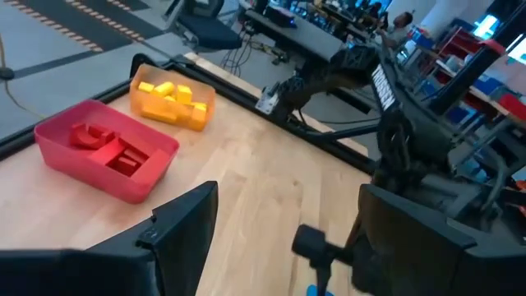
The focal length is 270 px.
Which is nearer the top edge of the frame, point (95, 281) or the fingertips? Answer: The fingertips.
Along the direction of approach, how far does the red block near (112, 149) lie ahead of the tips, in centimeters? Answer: Approximately 32.8 cm.
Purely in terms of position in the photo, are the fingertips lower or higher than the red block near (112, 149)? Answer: Lower.
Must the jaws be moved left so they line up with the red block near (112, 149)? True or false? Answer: True.
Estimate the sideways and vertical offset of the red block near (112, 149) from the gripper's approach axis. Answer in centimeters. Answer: 27.2 cm left, 9.7 cm down.
